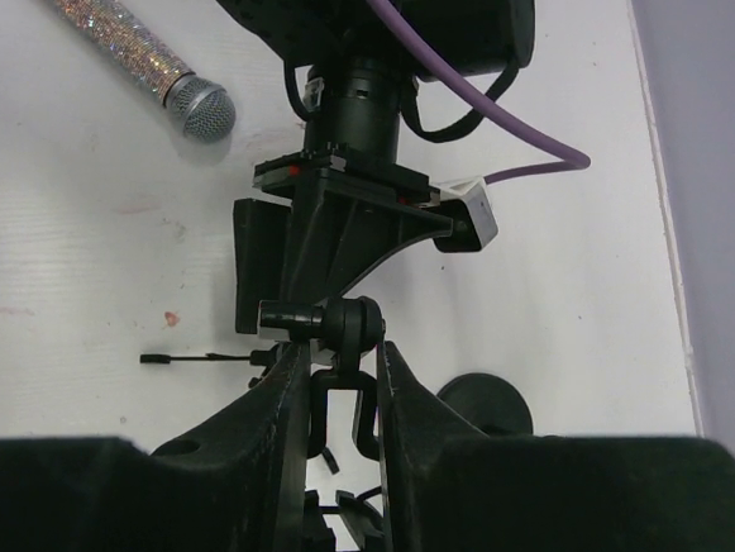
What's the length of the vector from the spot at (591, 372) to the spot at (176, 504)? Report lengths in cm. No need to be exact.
55 centimetres

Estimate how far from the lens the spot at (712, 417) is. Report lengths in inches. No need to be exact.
22 inches

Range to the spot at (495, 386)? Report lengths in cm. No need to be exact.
47 centimetres

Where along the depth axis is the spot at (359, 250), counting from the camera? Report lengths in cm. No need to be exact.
26 centimetres

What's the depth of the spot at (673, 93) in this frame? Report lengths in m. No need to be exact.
0.58 metres

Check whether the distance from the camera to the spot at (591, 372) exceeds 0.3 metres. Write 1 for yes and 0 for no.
1

